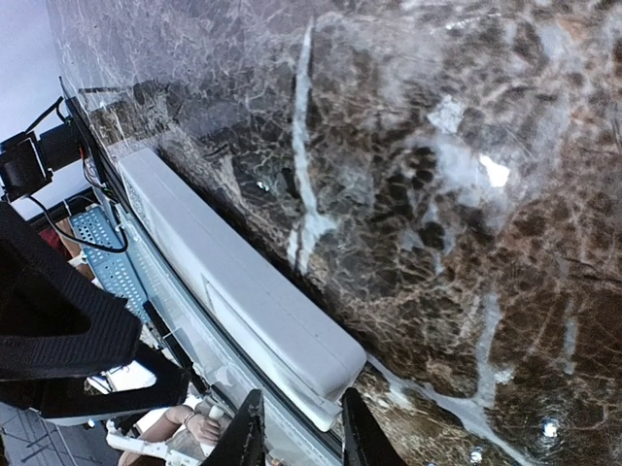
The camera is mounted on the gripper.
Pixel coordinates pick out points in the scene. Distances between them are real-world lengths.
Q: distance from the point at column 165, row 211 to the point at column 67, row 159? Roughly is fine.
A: 411 millimeters.
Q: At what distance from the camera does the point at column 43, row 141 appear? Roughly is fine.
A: 360 millimeters.
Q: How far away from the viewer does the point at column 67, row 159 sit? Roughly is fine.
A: 397 millimeters.
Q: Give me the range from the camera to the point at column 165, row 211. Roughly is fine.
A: 124 millimeters.
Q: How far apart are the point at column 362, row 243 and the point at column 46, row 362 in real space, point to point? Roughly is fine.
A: 94 millimeters.
